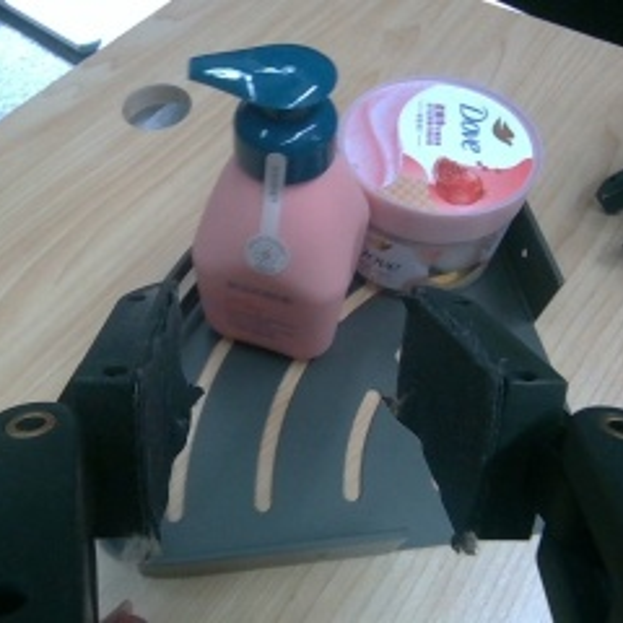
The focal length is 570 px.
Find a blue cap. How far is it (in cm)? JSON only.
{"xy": [276, 76], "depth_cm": 18.4}
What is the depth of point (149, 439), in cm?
7.9
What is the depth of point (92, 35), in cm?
150.4
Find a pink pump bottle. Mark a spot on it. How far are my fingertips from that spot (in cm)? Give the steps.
Where the fingertips would meet: at (289, 349), depth ≈ 11.4 cm
Pink pump bottle: at (276, 245), depth ≈ 21.8 cm
Forward = object depth - fingertip depth = 21.8 - 11.4 = 10.4 cm
Right of the fingertips ≈ 0.4 cm
Down from the fingertips ≈ -3.3 cm
Distance = √(forward² + right² + down²) = √(10.4² + 0.4² + (-3.3)²) = 10.9 cm
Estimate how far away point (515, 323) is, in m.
0.297
